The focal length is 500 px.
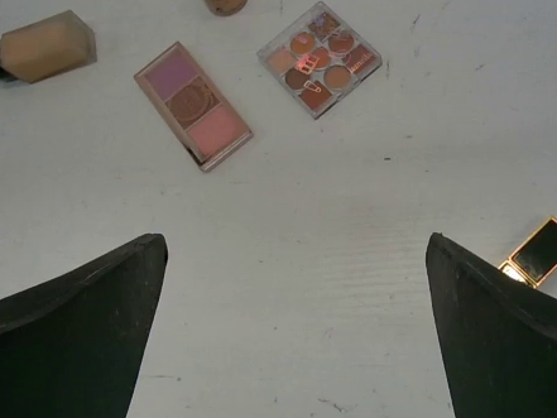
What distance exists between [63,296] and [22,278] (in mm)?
324

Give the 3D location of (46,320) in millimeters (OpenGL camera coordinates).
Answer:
(-41, -19, -90)

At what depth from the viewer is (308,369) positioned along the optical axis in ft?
1.021

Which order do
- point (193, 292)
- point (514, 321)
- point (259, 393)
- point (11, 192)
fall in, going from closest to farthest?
1. point (514, 321)
2. point (259, 393)
3. point (193, 292)
4. point (11, 192)

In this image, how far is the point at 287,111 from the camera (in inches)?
14.25

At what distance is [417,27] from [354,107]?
78 mm

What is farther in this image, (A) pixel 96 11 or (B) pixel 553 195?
(A) pixel 96 11

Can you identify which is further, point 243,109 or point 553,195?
point 243,109

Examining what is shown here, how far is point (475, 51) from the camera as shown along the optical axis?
33.4cm

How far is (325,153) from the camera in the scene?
34.5cm

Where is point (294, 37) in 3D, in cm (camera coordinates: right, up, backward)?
(1.2, 12.9, -36.8)

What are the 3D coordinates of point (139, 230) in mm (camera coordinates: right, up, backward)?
(-100, -15, -369)

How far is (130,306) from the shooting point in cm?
12.8

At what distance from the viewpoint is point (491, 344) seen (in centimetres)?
9.6

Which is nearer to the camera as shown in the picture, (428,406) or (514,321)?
(514,321)

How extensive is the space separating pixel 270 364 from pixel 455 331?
0.707ft

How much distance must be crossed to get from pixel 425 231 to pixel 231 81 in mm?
185

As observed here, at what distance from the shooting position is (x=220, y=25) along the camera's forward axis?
1.304 ft

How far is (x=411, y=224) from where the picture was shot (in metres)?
0.316

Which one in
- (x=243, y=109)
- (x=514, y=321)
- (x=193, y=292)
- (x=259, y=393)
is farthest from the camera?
(x=243, y=109)

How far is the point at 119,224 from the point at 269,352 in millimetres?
148

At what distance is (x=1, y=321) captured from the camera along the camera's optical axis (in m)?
0.087

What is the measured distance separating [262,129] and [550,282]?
8.53 inches
